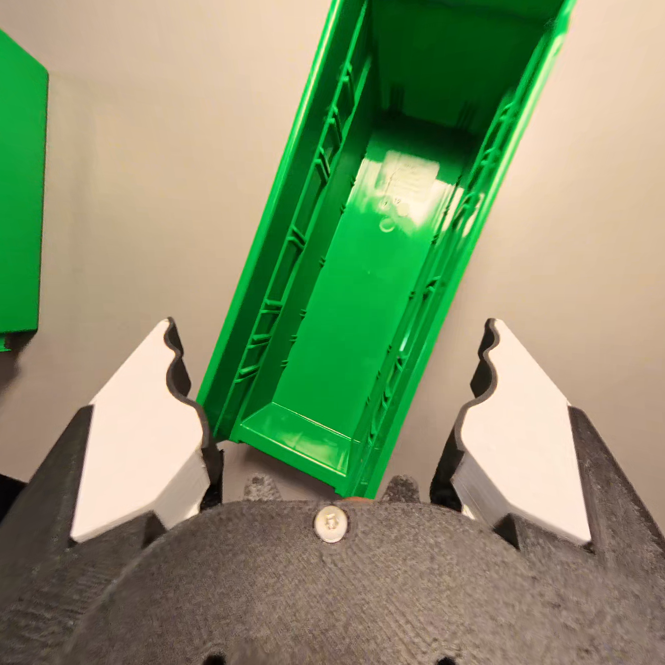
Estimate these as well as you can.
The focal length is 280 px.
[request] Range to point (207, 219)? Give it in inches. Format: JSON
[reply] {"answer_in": 10.1}
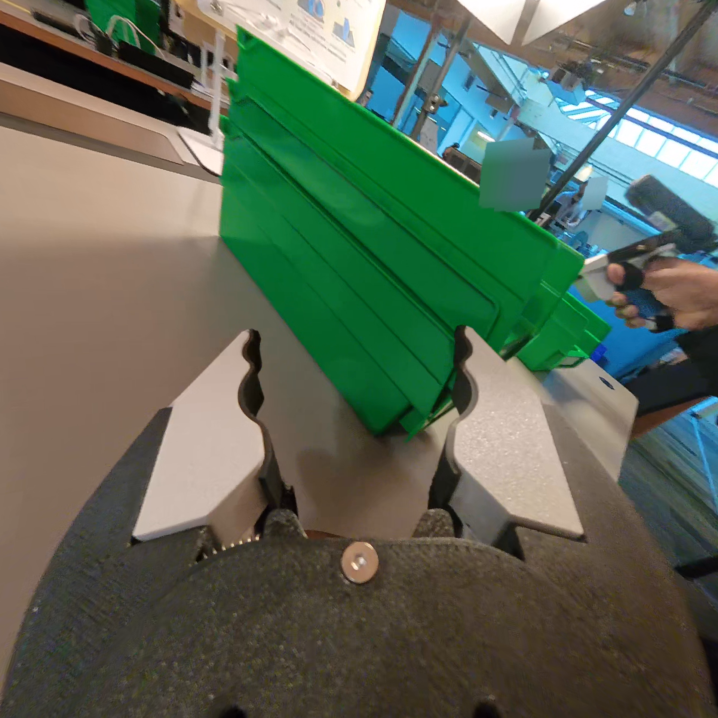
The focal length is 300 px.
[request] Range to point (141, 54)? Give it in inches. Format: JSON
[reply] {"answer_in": 44.4}
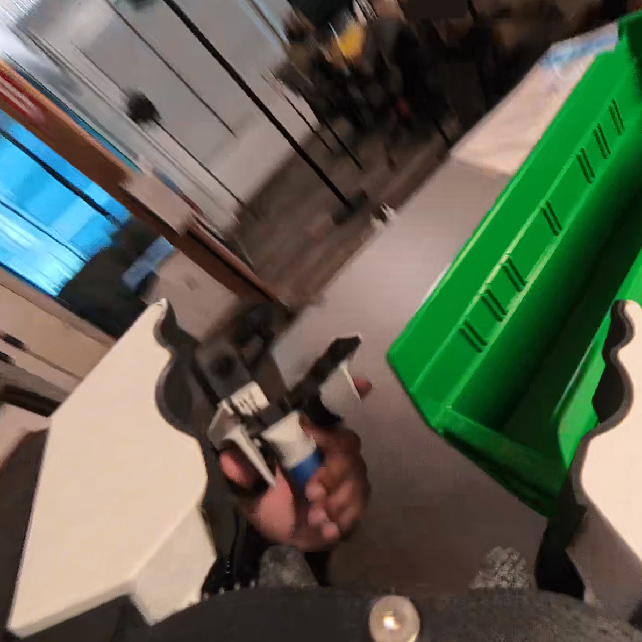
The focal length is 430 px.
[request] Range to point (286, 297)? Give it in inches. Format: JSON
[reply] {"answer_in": 138.8}
